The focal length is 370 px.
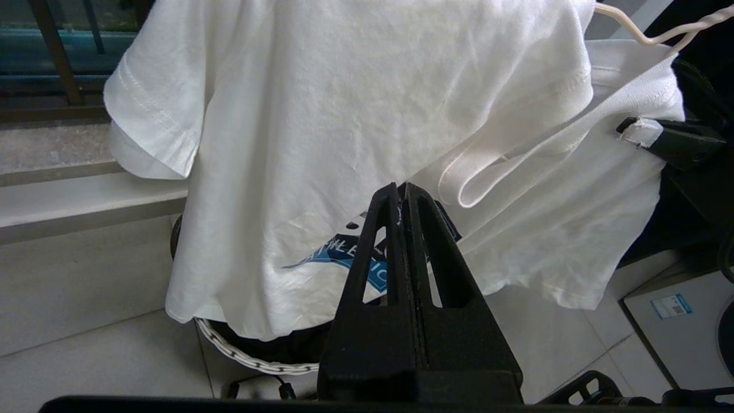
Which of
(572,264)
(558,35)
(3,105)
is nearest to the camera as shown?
(558,35)

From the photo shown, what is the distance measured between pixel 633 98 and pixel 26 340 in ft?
3.527

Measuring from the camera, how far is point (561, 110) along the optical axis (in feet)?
0.725

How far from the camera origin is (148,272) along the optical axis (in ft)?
2.977

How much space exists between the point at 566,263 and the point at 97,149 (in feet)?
2.848

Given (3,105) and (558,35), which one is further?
(3,105)

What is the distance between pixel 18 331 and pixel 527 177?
101.6cm

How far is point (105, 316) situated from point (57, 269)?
0.169 metres

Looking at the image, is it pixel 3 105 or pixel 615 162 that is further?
pixel 3 105

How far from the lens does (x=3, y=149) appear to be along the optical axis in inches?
27.24

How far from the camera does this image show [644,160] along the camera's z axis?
0.887ft

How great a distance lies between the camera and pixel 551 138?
0.236 metres

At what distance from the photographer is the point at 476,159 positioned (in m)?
0.253

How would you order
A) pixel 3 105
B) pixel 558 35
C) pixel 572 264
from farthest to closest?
pixel 3 105, pixel 572 264, pixel 558 35

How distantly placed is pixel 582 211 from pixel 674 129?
10.0 centimetres

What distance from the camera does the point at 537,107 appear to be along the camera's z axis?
22.8cm

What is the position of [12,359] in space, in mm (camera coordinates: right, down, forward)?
(-717, 306, 743)

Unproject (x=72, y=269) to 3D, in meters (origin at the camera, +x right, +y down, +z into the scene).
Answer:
(-0.692, 0.142, 0.862)

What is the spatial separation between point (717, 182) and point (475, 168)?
170 mm

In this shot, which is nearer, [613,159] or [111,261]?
[613,159]

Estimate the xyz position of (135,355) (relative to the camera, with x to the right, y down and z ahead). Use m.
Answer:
(-0.510, 0.322, 0.807)

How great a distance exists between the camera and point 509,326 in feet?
4.234

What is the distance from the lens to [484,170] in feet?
0.852
